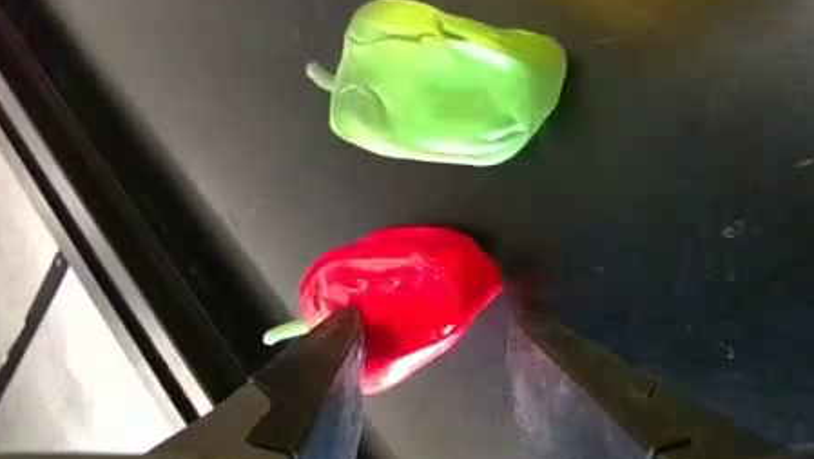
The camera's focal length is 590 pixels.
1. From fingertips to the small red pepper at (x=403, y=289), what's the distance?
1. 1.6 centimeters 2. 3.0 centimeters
1
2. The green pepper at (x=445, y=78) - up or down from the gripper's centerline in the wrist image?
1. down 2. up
2
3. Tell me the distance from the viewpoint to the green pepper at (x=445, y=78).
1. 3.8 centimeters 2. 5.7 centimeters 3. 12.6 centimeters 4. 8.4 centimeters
4
